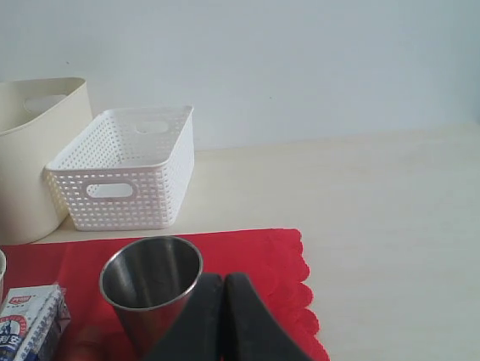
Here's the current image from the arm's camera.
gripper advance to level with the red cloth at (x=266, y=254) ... 28 cm
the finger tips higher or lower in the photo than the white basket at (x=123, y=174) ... lower
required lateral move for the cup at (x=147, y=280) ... left
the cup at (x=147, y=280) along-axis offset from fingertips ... 21 cm
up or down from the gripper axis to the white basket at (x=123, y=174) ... down
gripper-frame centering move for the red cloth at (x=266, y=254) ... right by 5 cm and down by 14 cm
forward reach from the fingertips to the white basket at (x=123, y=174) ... 34 cm
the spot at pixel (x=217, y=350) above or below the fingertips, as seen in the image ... below
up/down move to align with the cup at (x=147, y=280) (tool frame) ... down by 13 cm
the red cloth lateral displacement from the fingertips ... right by 5 cm
